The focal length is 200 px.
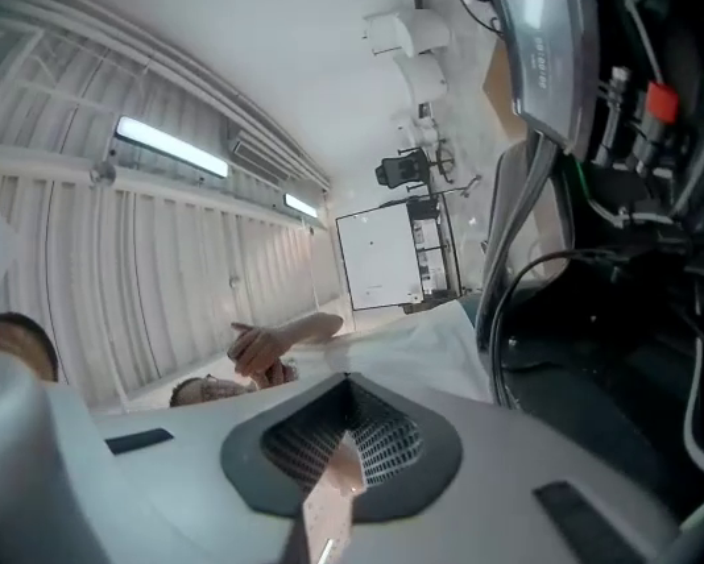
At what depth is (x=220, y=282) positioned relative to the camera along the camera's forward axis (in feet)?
6.556

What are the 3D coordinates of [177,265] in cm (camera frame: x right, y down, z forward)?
(-165.3, -15.0, 151.2)

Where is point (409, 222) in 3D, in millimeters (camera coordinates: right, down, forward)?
(673, -699, 2235)

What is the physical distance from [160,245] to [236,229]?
41.18 inches

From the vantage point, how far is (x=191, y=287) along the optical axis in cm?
163.9

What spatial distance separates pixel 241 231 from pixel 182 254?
941 millimetres

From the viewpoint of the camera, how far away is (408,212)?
2229mm

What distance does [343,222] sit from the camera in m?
2.481

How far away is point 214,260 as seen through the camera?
1.943 metres

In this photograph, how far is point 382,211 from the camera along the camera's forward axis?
2.317 metres

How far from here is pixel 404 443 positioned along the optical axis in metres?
0.065

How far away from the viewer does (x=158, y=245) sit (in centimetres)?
133.7

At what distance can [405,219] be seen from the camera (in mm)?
2246

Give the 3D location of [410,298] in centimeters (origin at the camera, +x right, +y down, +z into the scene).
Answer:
(68.8, 19.4, 229.0)
